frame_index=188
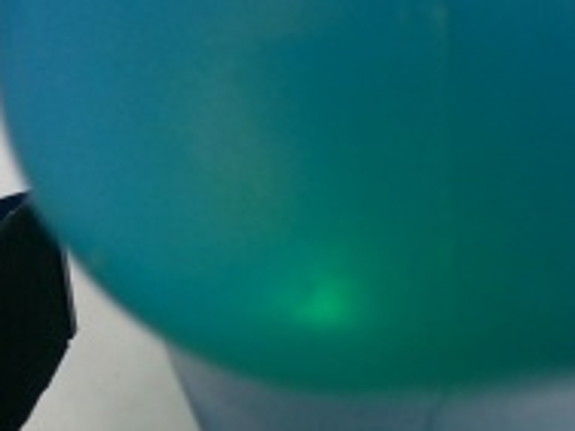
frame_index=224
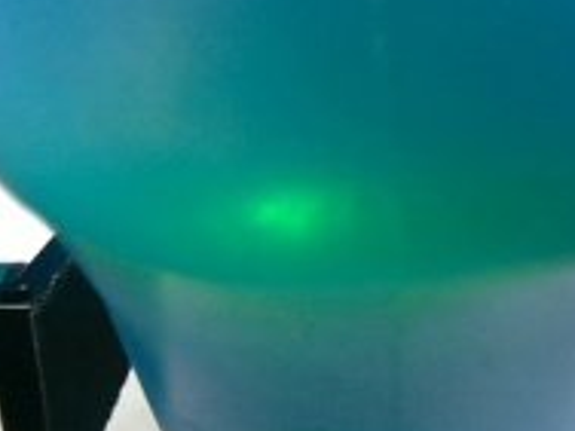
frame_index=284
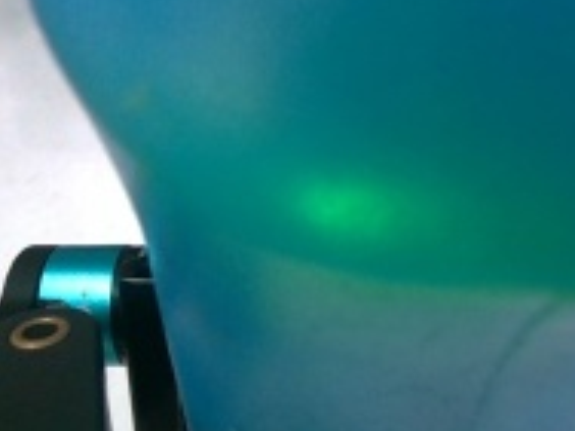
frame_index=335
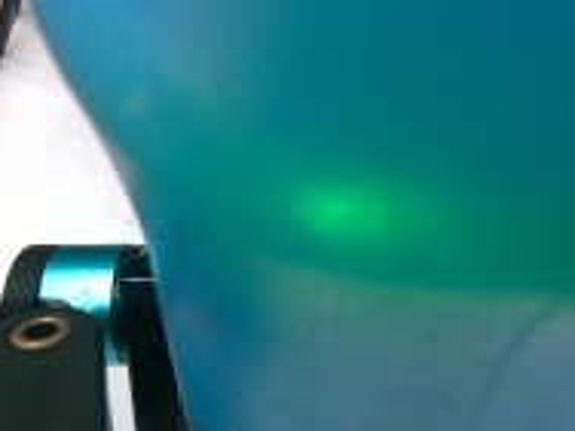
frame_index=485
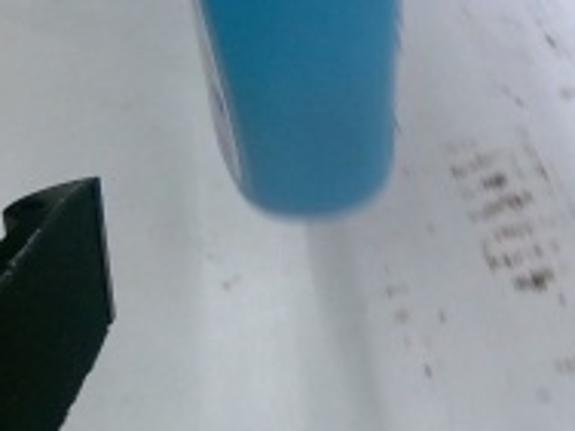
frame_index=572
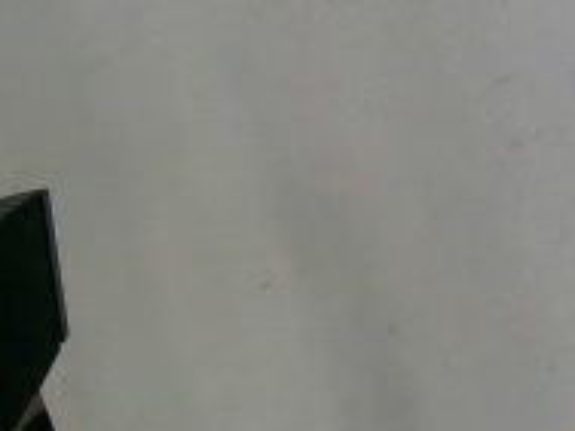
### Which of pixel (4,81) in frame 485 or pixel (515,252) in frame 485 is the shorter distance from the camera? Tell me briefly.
Going with pixel (515,252) in frame 485.

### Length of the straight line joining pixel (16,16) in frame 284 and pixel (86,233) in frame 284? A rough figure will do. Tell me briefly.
About 0.22 metres.

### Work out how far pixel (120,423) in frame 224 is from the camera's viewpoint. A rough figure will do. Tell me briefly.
Approximately 0.19 metres.

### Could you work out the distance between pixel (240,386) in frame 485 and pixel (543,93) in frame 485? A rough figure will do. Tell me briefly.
About 0.19 metres.

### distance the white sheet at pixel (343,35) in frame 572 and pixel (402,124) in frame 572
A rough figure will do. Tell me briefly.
~0.04 metres

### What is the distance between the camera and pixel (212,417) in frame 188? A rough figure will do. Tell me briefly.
About 0.18 metres.

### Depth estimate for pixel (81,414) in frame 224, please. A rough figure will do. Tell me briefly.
That's 0.08 metres.

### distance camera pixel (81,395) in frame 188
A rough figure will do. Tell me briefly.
0.20 metres from the camera.

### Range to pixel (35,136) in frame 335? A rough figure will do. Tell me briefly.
Around 0.35 metres.

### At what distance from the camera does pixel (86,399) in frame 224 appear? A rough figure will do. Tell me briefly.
Depth: 0.08 metres.

